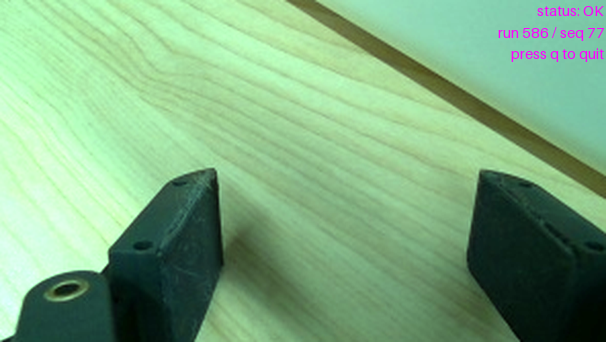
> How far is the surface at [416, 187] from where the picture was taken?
roughly 11.5cm
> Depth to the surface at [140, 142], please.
roughly 12.3cm
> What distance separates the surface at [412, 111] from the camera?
roughly 12.8cm
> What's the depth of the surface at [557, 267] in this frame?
roughly 6.2cm
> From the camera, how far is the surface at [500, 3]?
roughly 9.8cm
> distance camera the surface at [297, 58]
roughly 13.9cm
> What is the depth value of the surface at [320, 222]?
roughly 11.0cm
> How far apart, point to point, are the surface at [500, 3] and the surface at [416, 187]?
roughly 4.7cm
